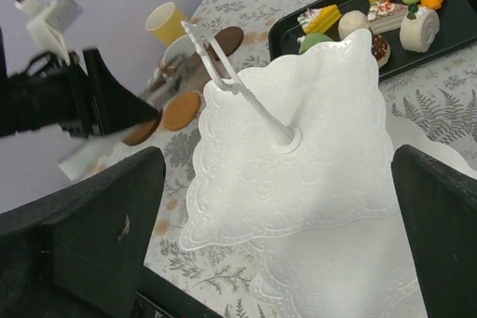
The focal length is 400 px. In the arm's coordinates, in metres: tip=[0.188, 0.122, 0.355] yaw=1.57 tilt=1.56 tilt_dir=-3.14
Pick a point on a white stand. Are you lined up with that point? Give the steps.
White stand: at (320, 99)
Where the gripper would land if lowered straight down: below the image
Offset right in the image: about -0.021 m
Offset up in the image: about 0.104 m
Image right, in the arm's axes = (cos(yaw), sin(yaw)) = (cos(1.57), sin(1.57)) = (0.001, 1.000)
Image up, in the arm's axes = (-sin(yaw), cos(yaw)) = (-1.000, 0.001)
Move = offset right * image right + offset up * image up = -0.021 * (0.001, 1.000) + 0.104 * (-1.000, 0.001) = (-0.104, -0.021) m
Target = tip + move = (0.188, 0.122) + (-0.104, -0.021) = (0.084, 0.101) m
Length of the move = sqrt((-0.104)^2 + (-0.021)^2) = 0.106 m
Lined up (within 0.02 m)? 0.106 >= 0.02, so no
